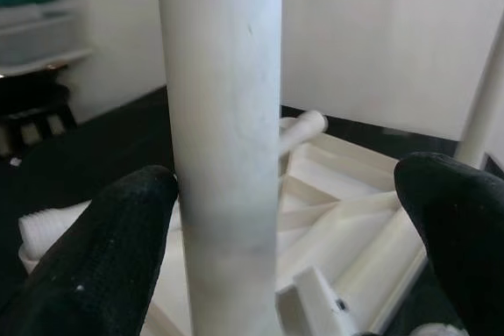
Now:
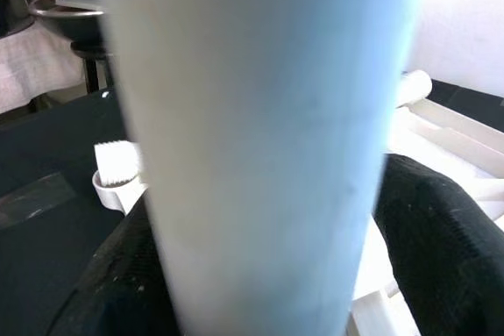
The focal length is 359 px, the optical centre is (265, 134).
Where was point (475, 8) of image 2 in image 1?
[351, 56]
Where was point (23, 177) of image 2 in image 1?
out of view
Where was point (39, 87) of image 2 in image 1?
out of view
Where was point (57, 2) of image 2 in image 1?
out of view
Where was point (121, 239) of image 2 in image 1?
on the gripper
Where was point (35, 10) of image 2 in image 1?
out of view
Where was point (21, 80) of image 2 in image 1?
out of view
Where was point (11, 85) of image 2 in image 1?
out of view
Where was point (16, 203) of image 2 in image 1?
out of view
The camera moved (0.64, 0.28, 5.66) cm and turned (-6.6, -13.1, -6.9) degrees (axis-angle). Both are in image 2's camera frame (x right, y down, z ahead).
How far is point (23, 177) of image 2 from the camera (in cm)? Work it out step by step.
Same point in image 1: out of view, so can't triangulate
Estimated depth ~ 48.1 cm
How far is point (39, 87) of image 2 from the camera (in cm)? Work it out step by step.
Same point in image 1: out of view, so can't triangulate
Estimated depth ~ 104.0 cm
